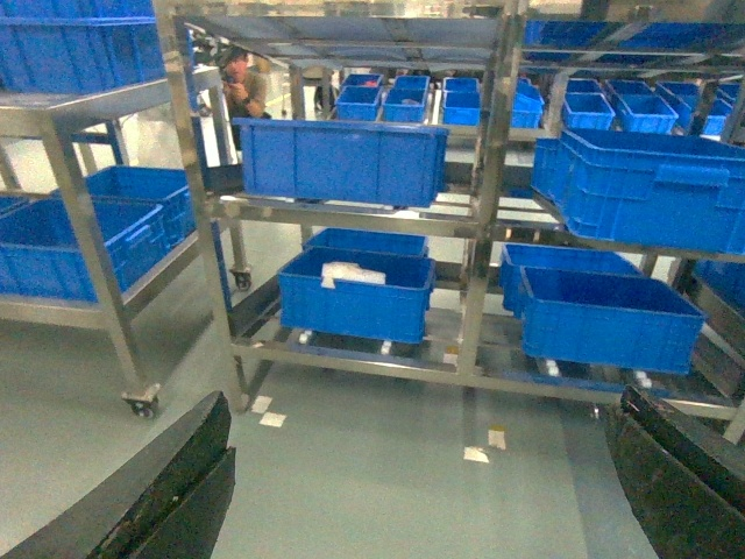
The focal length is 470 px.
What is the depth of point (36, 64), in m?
1.191
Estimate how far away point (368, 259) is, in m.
1.528
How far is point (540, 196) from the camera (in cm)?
146.1
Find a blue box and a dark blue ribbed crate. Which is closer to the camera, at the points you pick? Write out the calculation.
Blue box: at (387, 311), depth ≈ 127.4 cm
Dark blue ribbed crate: at (332, 160), depth ≈ 103.9 cm
Compare the depths: 103.9 < 127.4
Closer to the camera: dark blue ribbed crate
